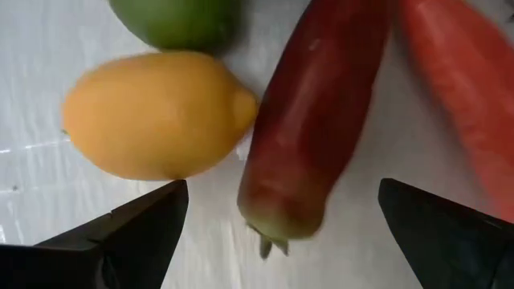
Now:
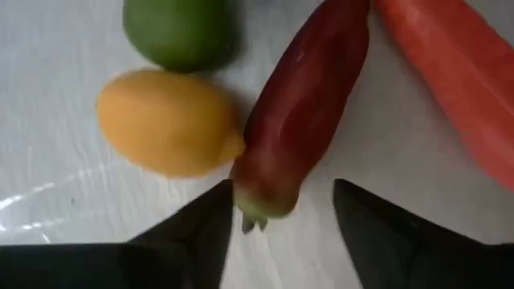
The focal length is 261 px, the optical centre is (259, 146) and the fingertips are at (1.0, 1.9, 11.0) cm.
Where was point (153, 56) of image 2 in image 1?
[149, 35]
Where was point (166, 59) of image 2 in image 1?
[164, 36]
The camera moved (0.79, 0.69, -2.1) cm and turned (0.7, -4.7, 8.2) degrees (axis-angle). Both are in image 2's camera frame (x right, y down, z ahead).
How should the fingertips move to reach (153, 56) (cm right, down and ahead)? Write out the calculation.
In image 1: (149, 35)
Lens distortion: small
With the camera's turn undone = (149, 35) rotated by (-0.7, 4.7, -8.2) degrees = (160, 57)
Disparity in x = 160 − 153 = 7 px, too small to triangulate
Depth ≈ 12.7 cm
Right of the camera = (x − centre x) × depth / focal length = (153 − 259) × 12.7 / 261 = -5.2 cm
Down from the camera = (y − centre y) × depth / focal length = (56 − 146) × 12.7 / 261 = -4.4 cm
From the fingertips = (right, down, depth) − fingertips = (-5.2, -4.4, 12.7) − (1.0, 1.9, 11.0) = (-6.2, -6.3, 1.7) cm
Is that point where the fingertips would close? no
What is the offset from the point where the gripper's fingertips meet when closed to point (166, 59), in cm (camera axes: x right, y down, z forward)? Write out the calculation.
In image 1: (164, 36)
Lens distortion: small
With the camera's turn undone = (164, 36) rotated by (-0.7, 4.7, -8.2) degrees = (174, 55)
Disparity in x = 174 − 166 = 8 px, too small to triangulate
Depth ≈ 12.7 cm
Right of the camera = (x − centre x) × depth / focal length = (166 − 259) × 12.7 / 261 = -4.5 cm
Down from the camera = (y − centre y) × depth / focal length = (59 − 146) × 12.7 / 261 = -4.2 cm
From the fingertips = (right, down, depth) − fingertips = (-4.5, -4.2, 12.7) − (1.0, 1.9, 11.0) = (-5.5, -6.1, 1.7) cm
Is that point where the fingertips would close? no
